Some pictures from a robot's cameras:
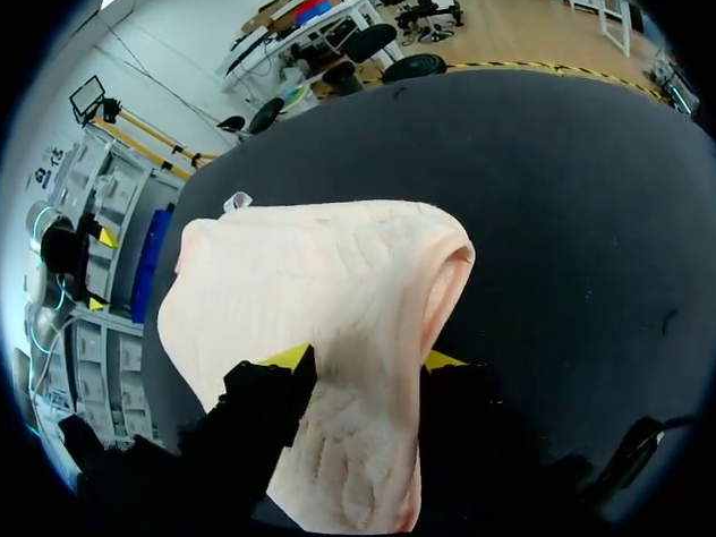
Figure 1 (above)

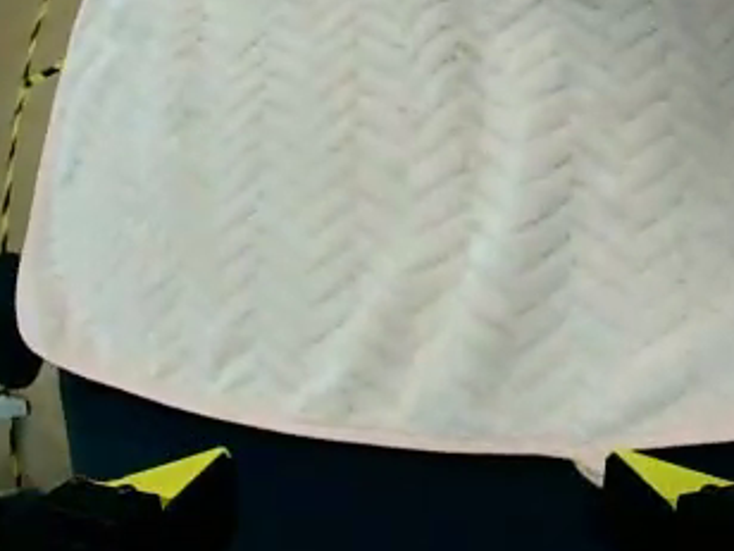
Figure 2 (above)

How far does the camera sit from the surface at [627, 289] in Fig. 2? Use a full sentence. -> The depth of the surface at [627, 289] in Fig. 2 is 19.2 cm.
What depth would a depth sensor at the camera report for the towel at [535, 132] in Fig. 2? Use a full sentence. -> The z-distance from the camera to the towel at [535, 132] in Fig. 2 is 20.6 cm.
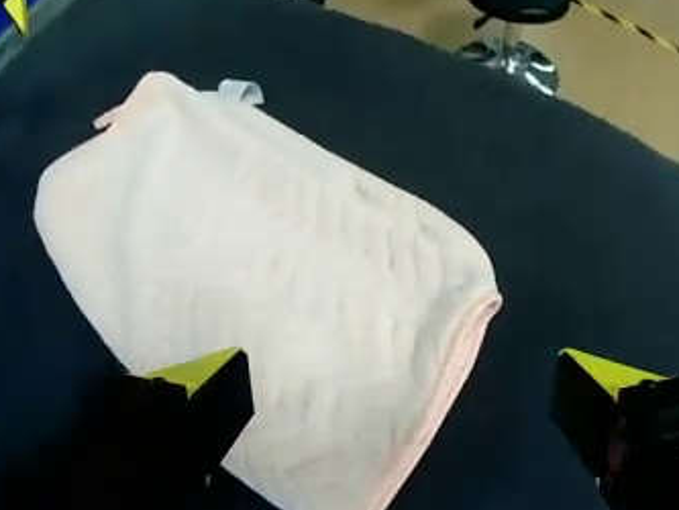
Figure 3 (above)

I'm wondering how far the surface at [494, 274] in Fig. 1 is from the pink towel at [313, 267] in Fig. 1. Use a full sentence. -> The surface at [494, 274] in Fig. 1 lies at a distance from the pink towel at [313, 267] in Fig. 1 of about 9.8 cm.
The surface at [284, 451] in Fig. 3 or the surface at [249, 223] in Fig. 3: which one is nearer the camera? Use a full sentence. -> Between the surface at [284, 451] in Fig. 3 and the surface at [249, 223] in Fig. 3, the one more in the foreground is the surface at [284, 451] in Fig. 3.
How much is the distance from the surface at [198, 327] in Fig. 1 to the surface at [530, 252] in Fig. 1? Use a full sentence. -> Measured point to point, the surface at [198, 327] in Fig. 1 and the surface at [530, 252] in Fig. 1 are 25.4 cm apart.
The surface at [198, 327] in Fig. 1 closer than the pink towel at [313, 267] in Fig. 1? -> no
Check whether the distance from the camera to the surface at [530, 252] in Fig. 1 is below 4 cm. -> no
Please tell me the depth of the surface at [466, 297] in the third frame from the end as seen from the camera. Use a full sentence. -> Measured from the camera, the surface at [466, 297] in the third frame from the end is 11.2 cm away.
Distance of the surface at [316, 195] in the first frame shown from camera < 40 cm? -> yes
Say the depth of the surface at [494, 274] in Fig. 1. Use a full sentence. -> The surface at [494, 274] in Fig. 1 has a depth from the camera of 10.7 cm.
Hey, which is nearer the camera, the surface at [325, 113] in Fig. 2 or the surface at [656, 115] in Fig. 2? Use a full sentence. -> From the camera's viewpoint, the closer of the surface at [325, 113] in Fig. 2 and the surface at [656, 115] in Fig. 2 is the surface at [656, 115] in Fig. 2.
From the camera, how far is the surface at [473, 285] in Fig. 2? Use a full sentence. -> Along the camera's viewing axis, the surface at [473, 285] in Fig. 2 is 21.0 cm out.
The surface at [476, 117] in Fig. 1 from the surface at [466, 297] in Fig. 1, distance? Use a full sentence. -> The estimated distance from the surface at [466, 297] in Fig. 1 to the surface at [476, 117] in Fig. 1 is 13.3 cm.
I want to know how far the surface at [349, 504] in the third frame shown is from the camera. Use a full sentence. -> The distance from the camera to the surface at [349, 504] in the third frame shown is 21.0 cm.
